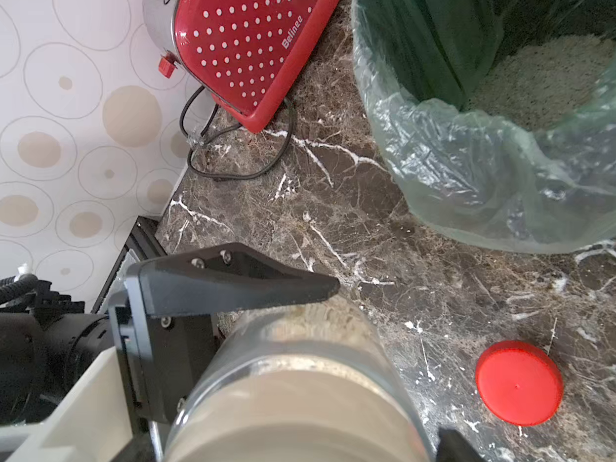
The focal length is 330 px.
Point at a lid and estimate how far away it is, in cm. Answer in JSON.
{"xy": [519, 380], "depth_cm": 30.3}
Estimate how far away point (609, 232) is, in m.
0.12
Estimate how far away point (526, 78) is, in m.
0.32
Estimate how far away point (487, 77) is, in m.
0.34
